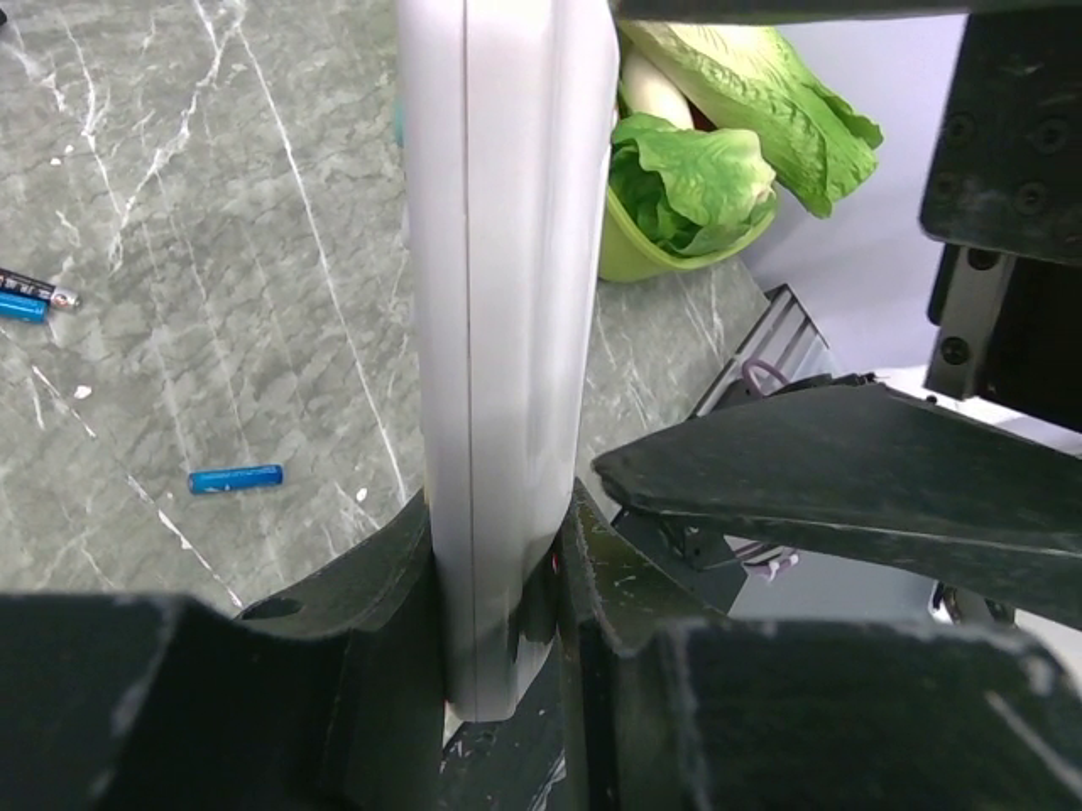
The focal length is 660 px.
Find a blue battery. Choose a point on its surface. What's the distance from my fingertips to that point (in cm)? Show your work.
Where the fingertips would meet: pixel (512, 488), depth ~ 14.9 cm
Blue battery: pixel (267, 473), depth ~ 33.7 cm
Ahead = object depth - fingertip depth = 33.7 - 14.9 = 18.8 cm
Right of the fingertips ~ -13.2 cm
Down from the fingertips ~ 1.5 cm
Distance = sqrt(ahead**2 + right**2 + down**2) = sqrt(18.8**2 + (-13.2)**2 + 1.5**2) = 23.0 cm
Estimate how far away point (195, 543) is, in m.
0.314
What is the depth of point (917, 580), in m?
0.739
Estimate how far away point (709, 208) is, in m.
0.469
